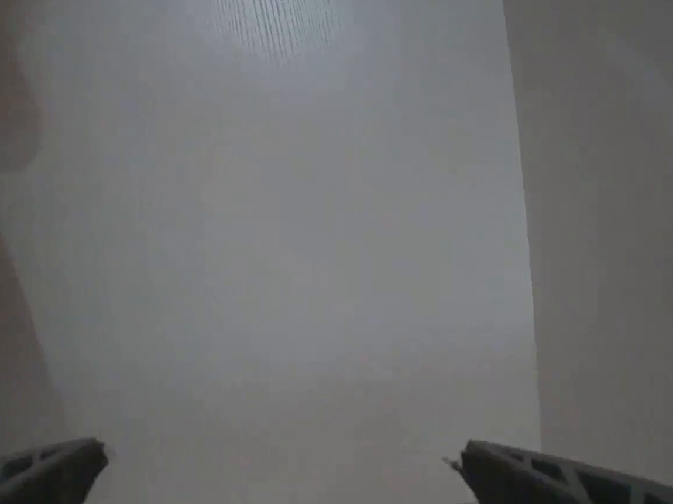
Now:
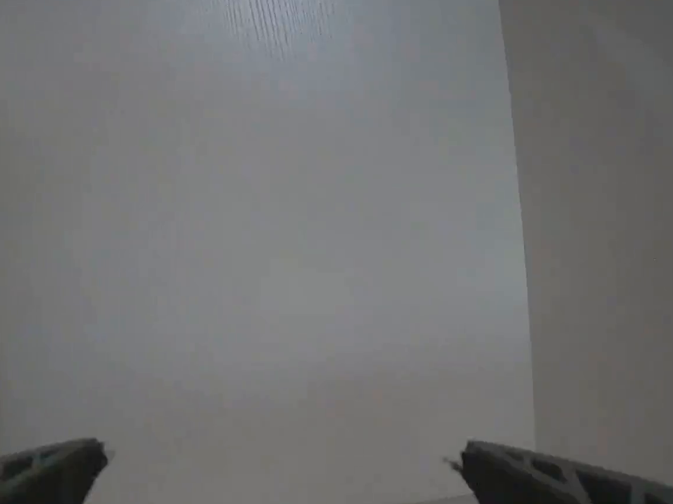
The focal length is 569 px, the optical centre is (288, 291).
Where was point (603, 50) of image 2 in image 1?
[607, 59]
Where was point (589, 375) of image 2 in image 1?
[594, 380]
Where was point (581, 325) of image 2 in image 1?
[587, 331]
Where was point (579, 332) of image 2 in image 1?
[584, 337]
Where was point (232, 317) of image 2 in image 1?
[239, 323]
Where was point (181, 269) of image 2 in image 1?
[189, 276]
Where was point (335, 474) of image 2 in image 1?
[342, 478]
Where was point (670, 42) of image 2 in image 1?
out of view
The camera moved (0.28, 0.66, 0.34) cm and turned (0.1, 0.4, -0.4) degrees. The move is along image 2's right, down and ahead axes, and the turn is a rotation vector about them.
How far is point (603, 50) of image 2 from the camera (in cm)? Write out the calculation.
In image 1: (607, 59)
Lens distortion: too large to triangulate
Depth ≈ 32.0 cm
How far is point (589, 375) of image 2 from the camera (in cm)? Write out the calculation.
In image 1: (594, 380)
Lens distortion: too large to triangulate
Depth ≈ 41.5 cm
